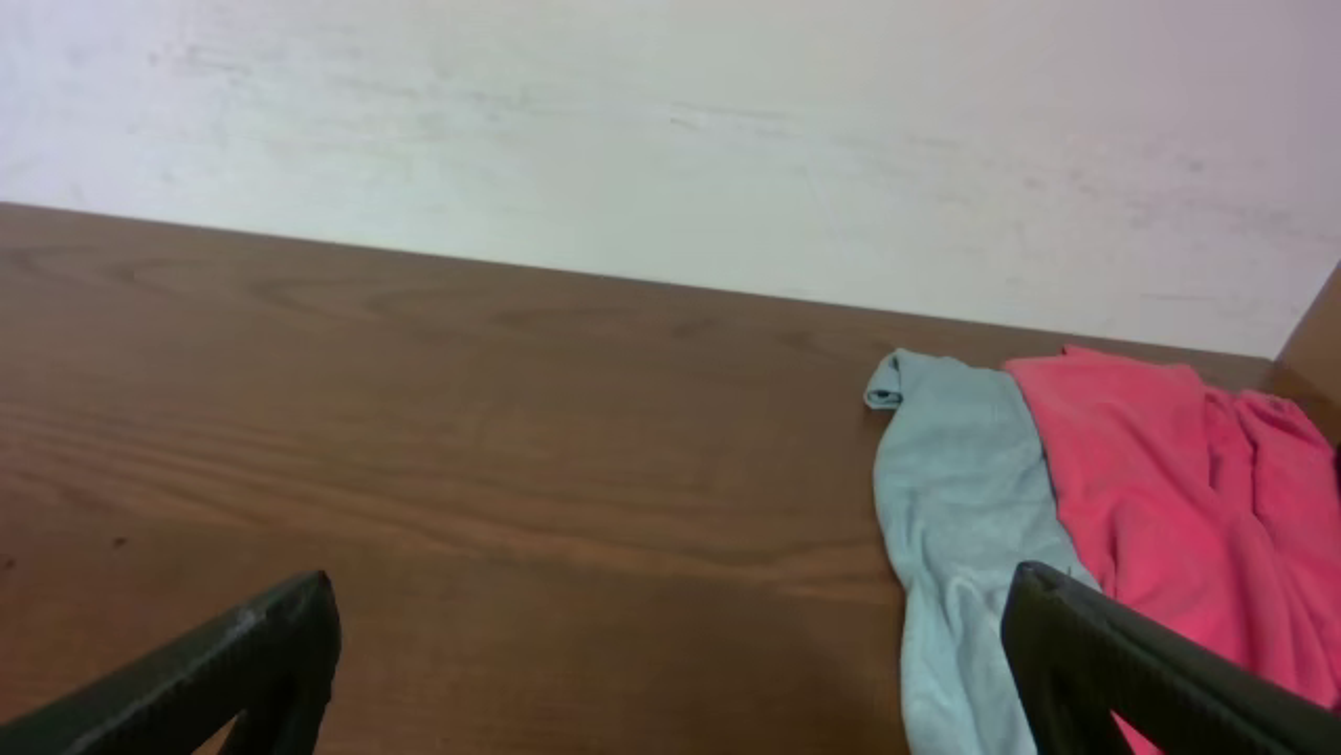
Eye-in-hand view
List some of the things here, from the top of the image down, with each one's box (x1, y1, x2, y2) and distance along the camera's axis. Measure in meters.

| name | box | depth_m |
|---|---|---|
| red cloth | [1006, 348, 1341, 711] | 0.360 |
| light blue cloth | [865, 350, 1096, 755] | 0.393 |

